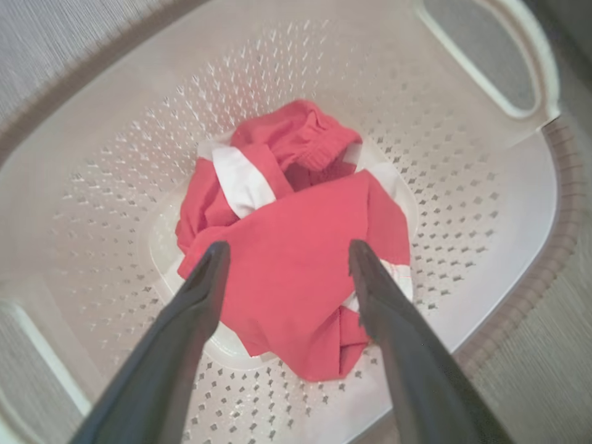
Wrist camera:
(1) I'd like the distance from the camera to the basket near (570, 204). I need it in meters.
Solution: 0.146 m
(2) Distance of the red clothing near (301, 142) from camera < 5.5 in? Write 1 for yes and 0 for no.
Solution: 0
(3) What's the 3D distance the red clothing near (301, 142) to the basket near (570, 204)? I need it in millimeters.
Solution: 153 mm
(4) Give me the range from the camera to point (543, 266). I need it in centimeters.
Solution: 14.8 cm
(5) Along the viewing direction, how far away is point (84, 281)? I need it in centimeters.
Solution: 20.7 cm
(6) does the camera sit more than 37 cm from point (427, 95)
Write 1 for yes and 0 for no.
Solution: 0
